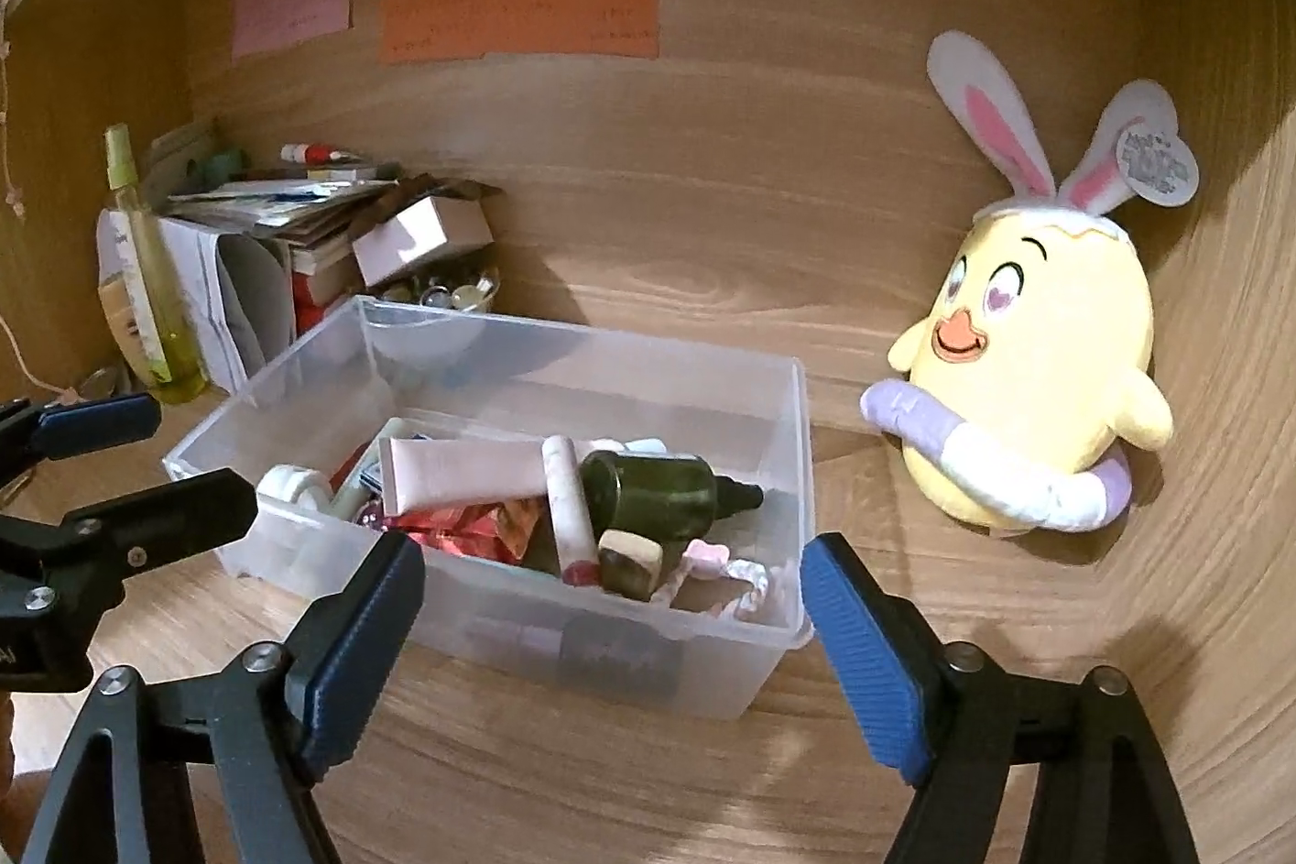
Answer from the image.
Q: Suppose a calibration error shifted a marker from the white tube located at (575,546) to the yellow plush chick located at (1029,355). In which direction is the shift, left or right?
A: right
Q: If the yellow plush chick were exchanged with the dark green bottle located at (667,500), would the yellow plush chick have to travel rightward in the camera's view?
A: no
